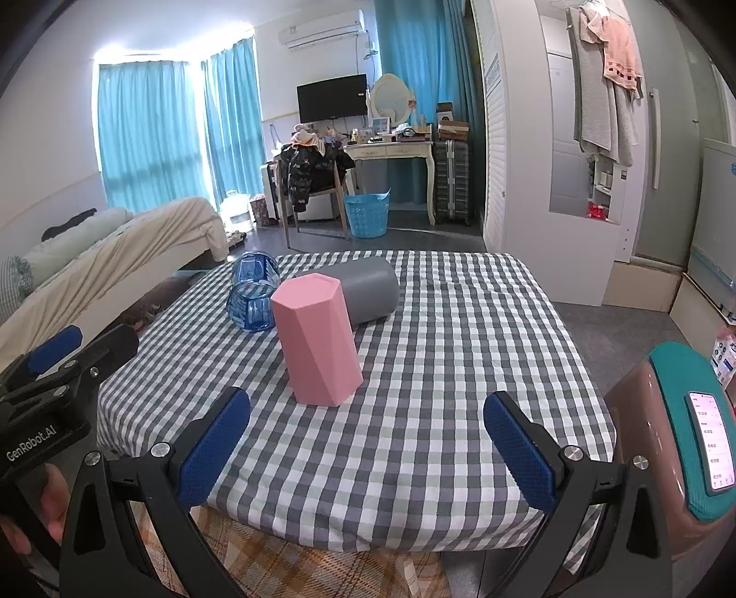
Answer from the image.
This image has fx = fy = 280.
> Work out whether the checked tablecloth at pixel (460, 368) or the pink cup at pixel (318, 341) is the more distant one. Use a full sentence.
Of the two, the checked tablecloth at pixel (460, 368) and the pink cup at pixel (318, 341), the farther is the checked tablecloth.
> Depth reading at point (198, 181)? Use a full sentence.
The camera sees point (198, 181) at a depth of 9.5 ft.
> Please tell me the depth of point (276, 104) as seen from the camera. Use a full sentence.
Point (276, 104) lies at roughly 7.8 ft from the camera.
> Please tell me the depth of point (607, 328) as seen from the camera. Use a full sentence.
From the lens, point (607, 328) is about 3.2 ft away.
